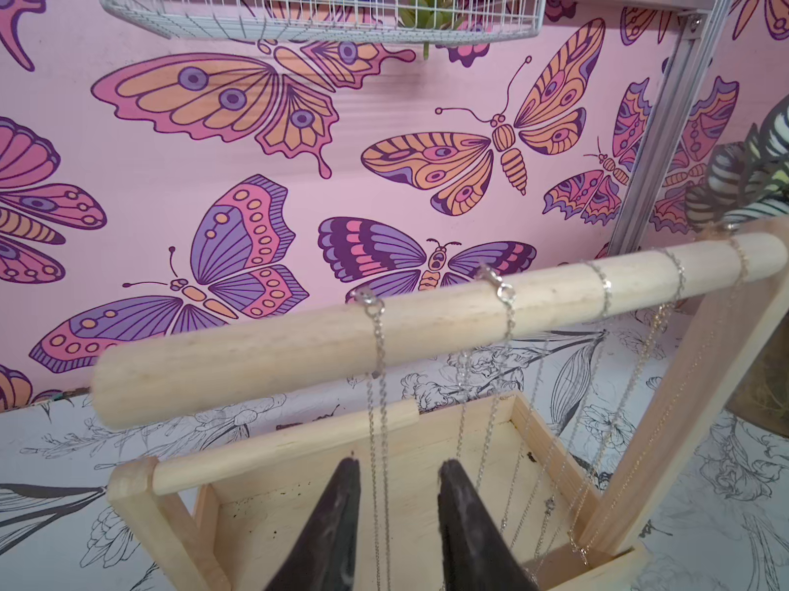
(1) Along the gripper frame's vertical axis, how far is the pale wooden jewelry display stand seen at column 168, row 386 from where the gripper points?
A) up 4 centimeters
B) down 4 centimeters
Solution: A
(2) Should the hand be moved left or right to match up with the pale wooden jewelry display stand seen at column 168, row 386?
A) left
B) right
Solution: A
